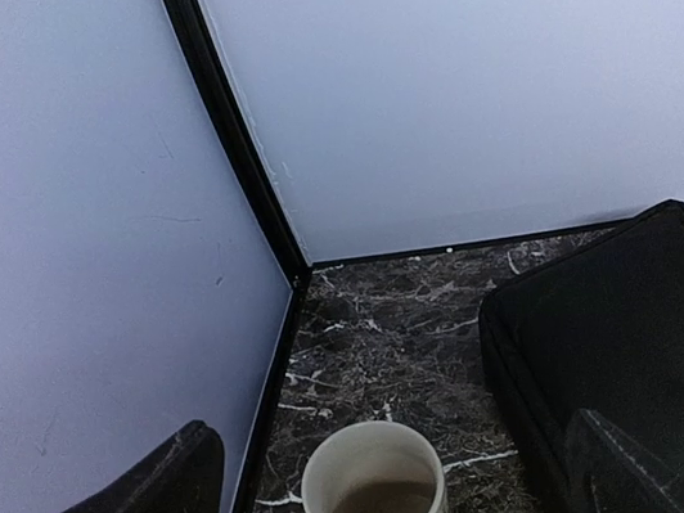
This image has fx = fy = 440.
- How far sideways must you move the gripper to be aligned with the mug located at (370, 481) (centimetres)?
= 1.4 left
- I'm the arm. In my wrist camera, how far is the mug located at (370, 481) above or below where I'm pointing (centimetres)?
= 22.4 down
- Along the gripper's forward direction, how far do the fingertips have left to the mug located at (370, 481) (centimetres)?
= 12.6
